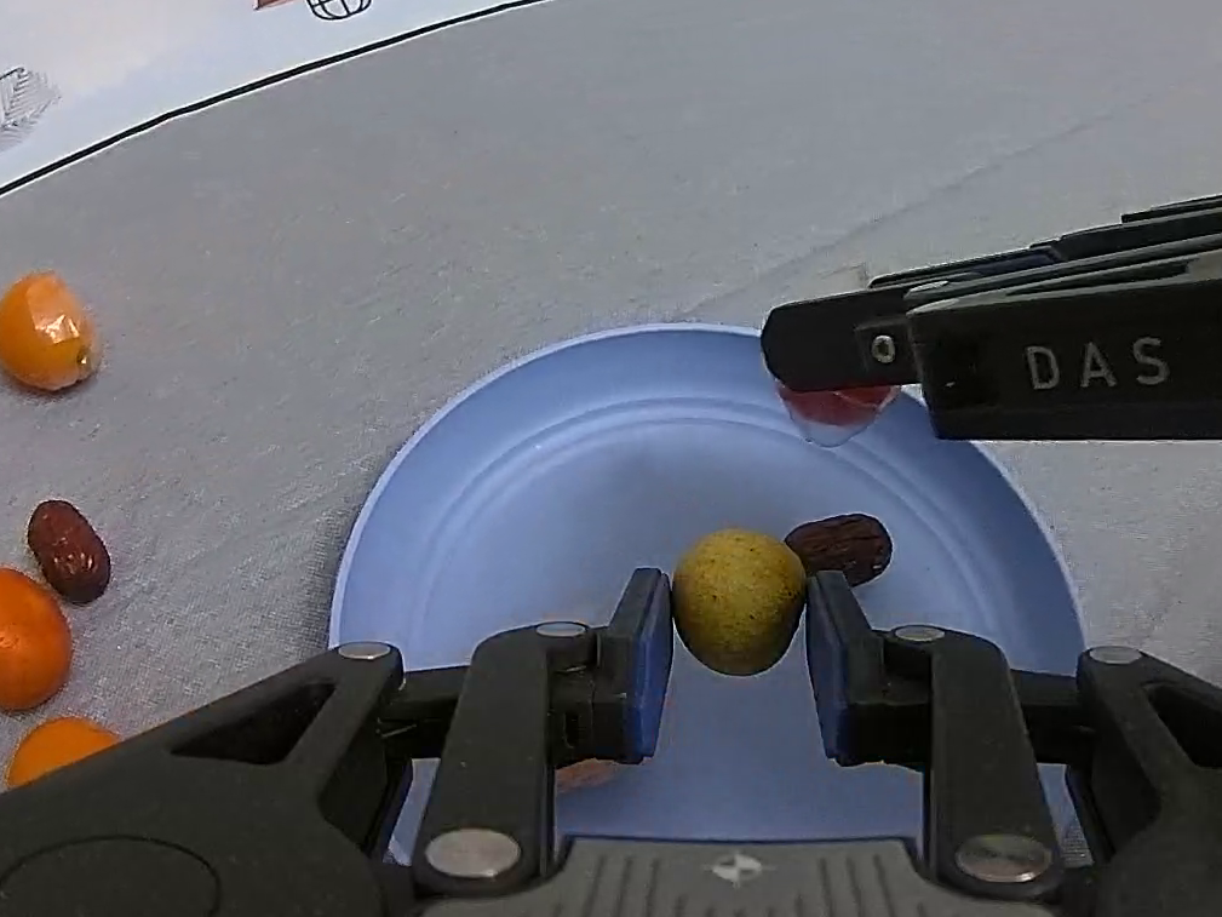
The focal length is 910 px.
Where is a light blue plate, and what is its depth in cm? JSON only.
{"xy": [585, 463], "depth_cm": 25.7}
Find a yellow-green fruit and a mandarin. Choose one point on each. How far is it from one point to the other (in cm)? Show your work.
Yellow-green fruit: pixel (740, 583), depth ≈ 13.9 cm
Mandarin: pixel (40, 326), depth ≈ 21.8 cm
Gap in the image plane ≈ 22.3 cm
Depth gap = 21.8 − 13.9 = 7.9 cm
Distance = √(gap in the image plane² + depth gap²) = √(22.3² + 7.9²) = 23.7 cm
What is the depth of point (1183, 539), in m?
0.294
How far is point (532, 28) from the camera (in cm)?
40.9
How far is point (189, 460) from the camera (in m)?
0.233
